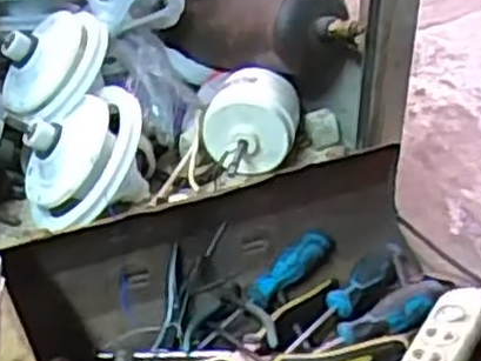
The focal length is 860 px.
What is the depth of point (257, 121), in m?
0.90
